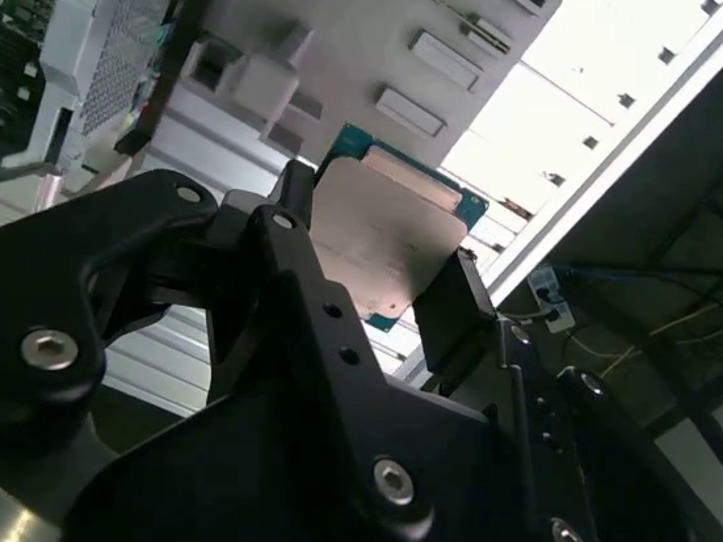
Input: The spot at pixel (243, 202): less than 300 millimeters from camera?
Options: Yes | No
Output: Yes
Input: The spot at pixel (423, 95): less than 200 millimeters from camera?
Options: No | Yes
Output: No
Input: The spot at pixel (470, 500): less than 200 millimeters from camera?
Options: No | Yes
Output: Yes
